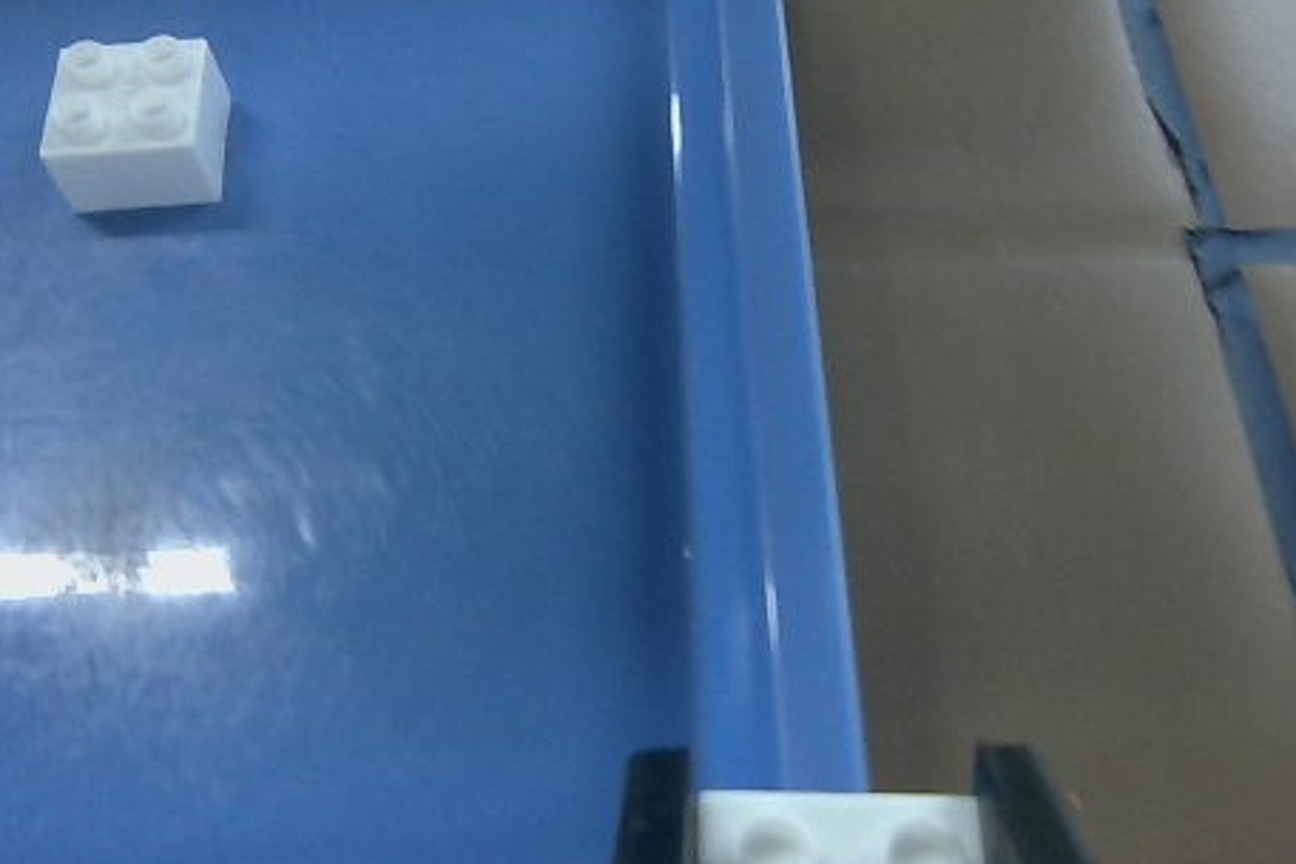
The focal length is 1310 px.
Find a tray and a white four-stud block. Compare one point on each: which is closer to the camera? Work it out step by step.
Tray: at (285, 532), depth ~ 25.1 cm
White four-stud block: at (135, 135), depth ~ 28.0 cm
Compare the depths: 25.1 < 28.0
Answer: tray
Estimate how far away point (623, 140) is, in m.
0.310
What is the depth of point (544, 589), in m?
0.247
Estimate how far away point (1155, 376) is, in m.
0.279
